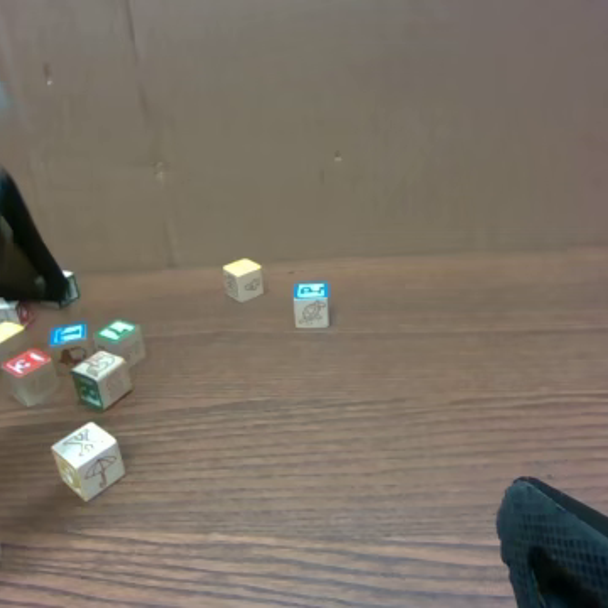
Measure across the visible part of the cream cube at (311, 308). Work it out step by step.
Physical size ≈ 3.9 cm
Opposite edges: (311, 282), (311, 326)
Apparent size = 326 - 282 = 44 px
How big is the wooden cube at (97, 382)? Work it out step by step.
Physical size ≈ 4.5 cm
Opposite edges: (78, 396), (126, 364)
Apparent size = √((126 - 78)² + (396 - 364)²) = 58 px
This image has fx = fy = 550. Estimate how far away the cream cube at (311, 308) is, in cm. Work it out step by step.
Distance from the camera = focal length × physical size / apparent size = 550 × 3.9 / 44 = 48.8 cm
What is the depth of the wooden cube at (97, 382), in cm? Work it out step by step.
Distance from the camera = focal length × physical size / apparent size = 550 × 4.5 / 58 = 42.7 cm
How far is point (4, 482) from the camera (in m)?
0.360
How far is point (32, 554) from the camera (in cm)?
30.6
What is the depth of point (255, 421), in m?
0.386
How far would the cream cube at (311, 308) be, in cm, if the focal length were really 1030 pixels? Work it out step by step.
Distance from the camera = focal length × physical size / apparent size = 1030 × 3.9 / 44 = 91.3 cm
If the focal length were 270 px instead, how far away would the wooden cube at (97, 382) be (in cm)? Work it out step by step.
Distance from the camera = focal length × physical size / apparent size = 270 × 4.5 / 58 = 20.9 cm
